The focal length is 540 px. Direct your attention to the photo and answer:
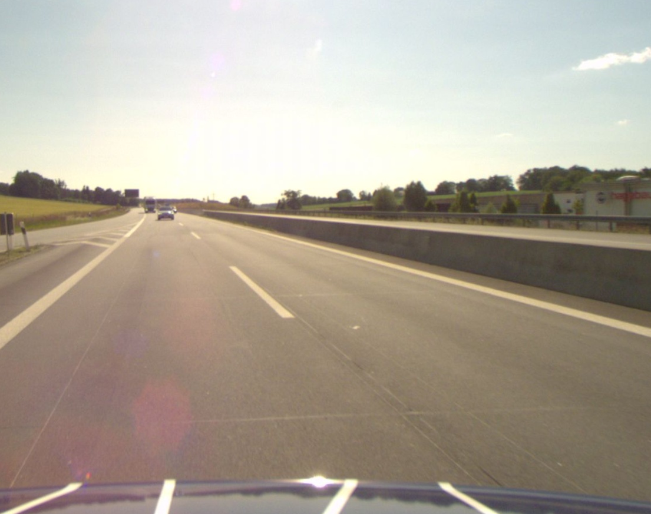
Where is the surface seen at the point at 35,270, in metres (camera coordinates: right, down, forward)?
(-7.75, 0.44, 13.00)

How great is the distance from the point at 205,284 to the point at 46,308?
3.57m

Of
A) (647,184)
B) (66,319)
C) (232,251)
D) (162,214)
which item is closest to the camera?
(66,319)

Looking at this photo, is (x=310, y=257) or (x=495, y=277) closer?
(x=495, y=277)

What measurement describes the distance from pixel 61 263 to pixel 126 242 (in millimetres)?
8523

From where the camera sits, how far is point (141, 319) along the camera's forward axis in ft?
24.6

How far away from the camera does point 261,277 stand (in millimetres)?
12133

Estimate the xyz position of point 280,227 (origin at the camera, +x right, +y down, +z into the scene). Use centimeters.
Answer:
(-271, -162, 2997)

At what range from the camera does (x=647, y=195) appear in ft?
276

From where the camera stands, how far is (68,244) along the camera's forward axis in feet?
71.5

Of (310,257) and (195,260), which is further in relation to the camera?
(310,257)

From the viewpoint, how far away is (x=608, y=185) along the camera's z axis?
89355mm

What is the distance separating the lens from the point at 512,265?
11.3 meters

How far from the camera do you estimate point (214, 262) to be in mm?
15106

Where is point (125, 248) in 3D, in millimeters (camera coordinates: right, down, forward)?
(-7798, -264, 19729)

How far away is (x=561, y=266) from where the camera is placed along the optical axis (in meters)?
10.1

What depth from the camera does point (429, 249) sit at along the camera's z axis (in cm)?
1424

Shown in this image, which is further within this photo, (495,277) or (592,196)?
(592,196)

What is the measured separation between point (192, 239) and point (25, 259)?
31.3ft

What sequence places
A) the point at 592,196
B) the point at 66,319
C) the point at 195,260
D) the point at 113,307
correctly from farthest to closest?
the point at 592,196, the point at 195,260, the point at 113,307, the point at 66,319

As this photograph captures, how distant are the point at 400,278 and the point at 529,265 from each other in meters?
2.42

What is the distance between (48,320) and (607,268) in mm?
8165

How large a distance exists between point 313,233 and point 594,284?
1517cm
